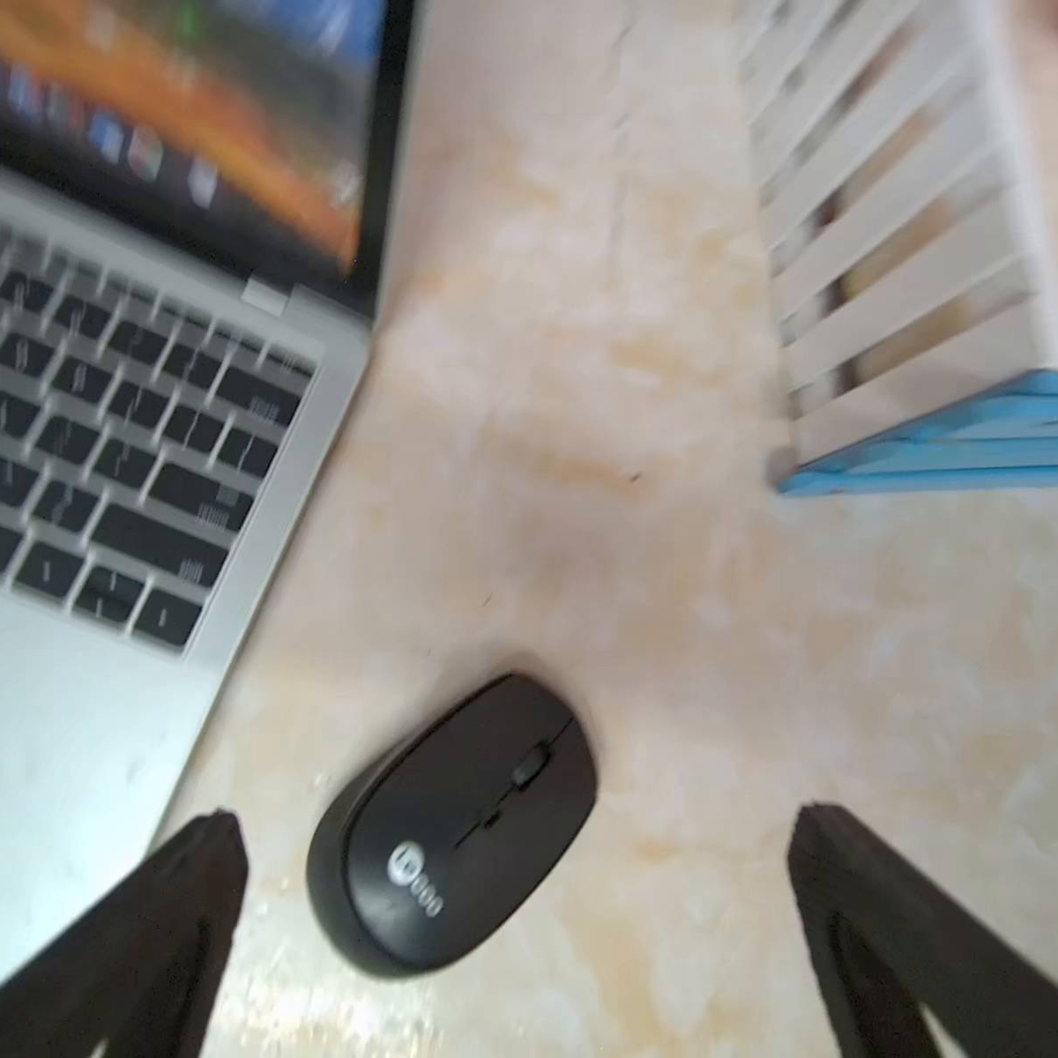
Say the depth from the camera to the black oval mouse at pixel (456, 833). 17.6 centimetres.
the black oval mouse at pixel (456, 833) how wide The black oval mouse at pixel (456, 833): about 6.0 centimetres.
